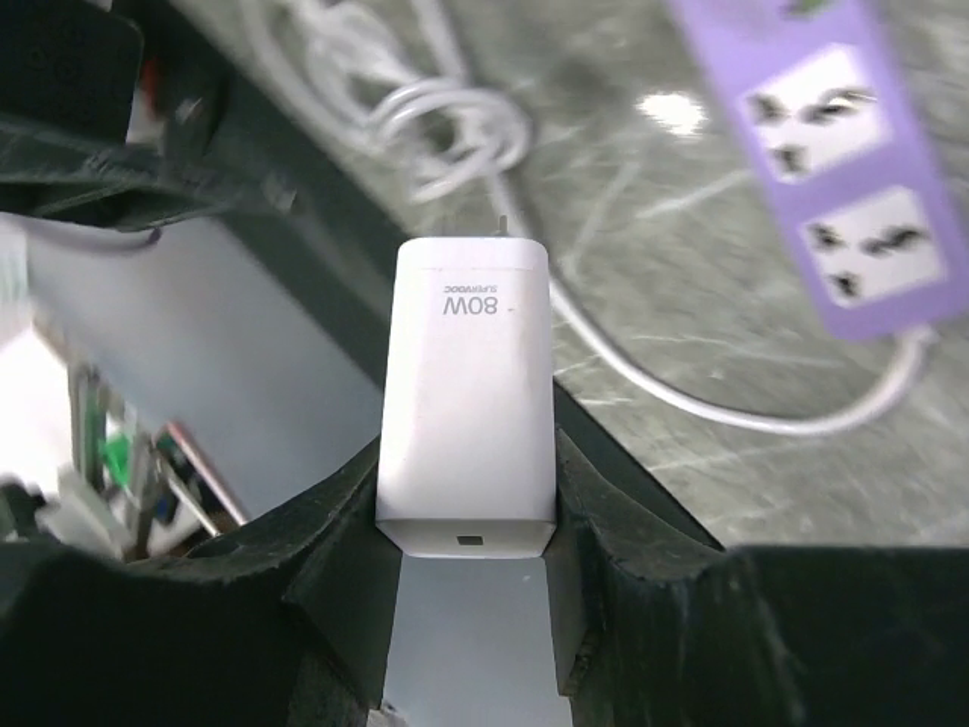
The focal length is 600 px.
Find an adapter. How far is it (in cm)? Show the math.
Position in the image: (465, 473)
Endpoints: (385, 397), (551, 397)
Apparent size = 551 - 385 = 166 px
Actual size ≈ 3.0 cm
Distance = focal length · actual size / apparent size = 600 · 3.0 / 166 = 10.8 cm
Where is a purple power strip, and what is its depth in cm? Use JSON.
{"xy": [803, 71], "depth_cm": 19.1}
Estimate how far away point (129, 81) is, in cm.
18.1
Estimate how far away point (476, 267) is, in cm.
11.4
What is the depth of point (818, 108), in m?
0.19
